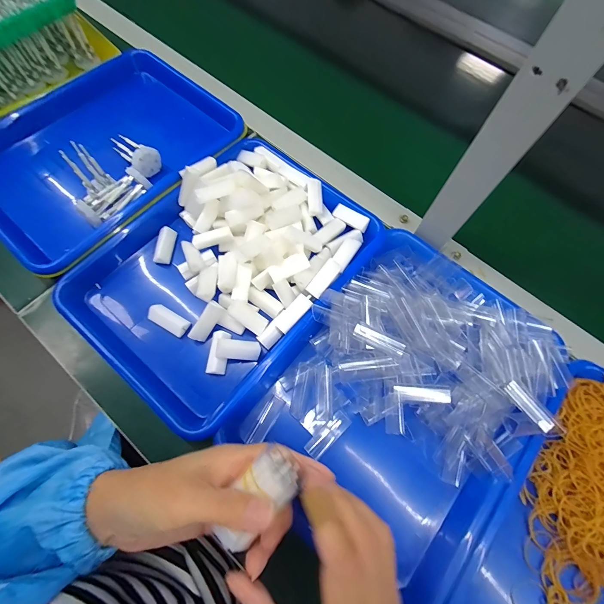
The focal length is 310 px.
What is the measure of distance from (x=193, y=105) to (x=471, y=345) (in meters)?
0.603

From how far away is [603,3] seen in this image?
0.175 metres

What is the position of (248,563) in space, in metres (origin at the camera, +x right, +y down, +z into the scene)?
(-0.036, 0.177, 0.210)

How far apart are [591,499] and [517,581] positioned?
10.3cm

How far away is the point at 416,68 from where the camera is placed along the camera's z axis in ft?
5.097

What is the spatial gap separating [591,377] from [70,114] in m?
0.752

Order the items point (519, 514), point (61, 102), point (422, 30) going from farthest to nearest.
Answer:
point (422, 30)
point (61, 102)
point (519, 514)

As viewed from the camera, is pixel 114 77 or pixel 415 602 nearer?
pixel 415 602

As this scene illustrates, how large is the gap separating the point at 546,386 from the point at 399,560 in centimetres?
22.3

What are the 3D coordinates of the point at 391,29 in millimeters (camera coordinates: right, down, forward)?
(422, -1289, 1476)

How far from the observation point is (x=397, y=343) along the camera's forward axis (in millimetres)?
313

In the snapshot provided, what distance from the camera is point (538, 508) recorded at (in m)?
0.302

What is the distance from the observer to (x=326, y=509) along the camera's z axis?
0.196 meters

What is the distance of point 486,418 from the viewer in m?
0.309

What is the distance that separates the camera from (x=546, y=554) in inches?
11.50

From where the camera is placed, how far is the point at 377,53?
5.187 ft

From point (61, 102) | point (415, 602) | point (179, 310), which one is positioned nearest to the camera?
point (415, 602)

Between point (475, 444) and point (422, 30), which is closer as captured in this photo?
point (475, 444)

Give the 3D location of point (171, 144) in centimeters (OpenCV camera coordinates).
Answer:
(-24.5, -29.6, 58.4)

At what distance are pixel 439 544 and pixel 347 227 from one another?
34.9 centimetres

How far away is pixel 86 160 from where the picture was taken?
36.9 cm

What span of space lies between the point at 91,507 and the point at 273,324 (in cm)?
21.2

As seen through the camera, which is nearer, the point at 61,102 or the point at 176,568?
the point at 176,568
